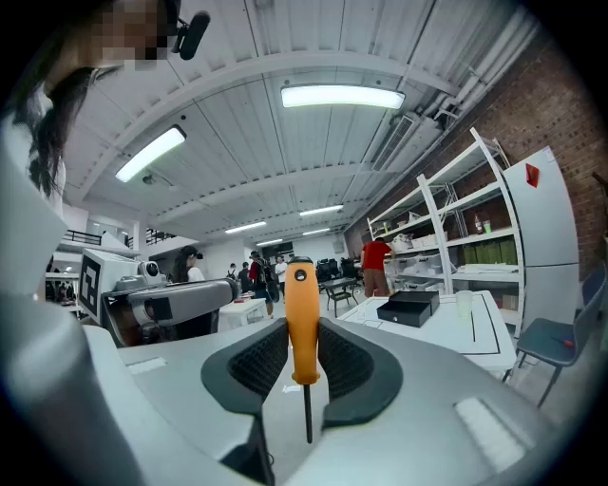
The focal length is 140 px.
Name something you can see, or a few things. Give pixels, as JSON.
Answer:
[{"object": "screwdriver", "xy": [302, 319]}]

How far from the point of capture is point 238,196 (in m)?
2.666

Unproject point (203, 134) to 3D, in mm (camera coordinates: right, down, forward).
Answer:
(-1263, -1432, 1336)

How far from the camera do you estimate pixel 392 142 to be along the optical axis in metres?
1.773

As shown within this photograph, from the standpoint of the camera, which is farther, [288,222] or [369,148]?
[288,222]

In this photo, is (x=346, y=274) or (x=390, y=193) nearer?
(x=390, y=193)

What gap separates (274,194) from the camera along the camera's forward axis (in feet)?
10.799

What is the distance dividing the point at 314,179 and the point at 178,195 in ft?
9.237

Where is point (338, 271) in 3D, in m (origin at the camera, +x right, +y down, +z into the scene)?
(1.474, 1.059, 5.760)

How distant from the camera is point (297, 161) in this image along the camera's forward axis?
235.5 centimetres

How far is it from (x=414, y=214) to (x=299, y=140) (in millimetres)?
2284

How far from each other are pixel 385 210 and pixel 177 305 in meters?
4.545

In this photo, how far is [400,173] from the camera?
259.4cm

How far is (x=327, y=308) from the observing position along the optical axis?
3.299m

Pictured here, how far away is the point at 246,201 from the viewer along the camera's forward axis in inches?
131.88

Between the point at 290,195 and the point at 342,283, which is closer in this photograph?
the point at 342,283

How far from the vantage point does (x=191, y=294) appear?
0.112 metres

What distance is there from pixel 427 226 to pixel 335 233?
386.3 cm
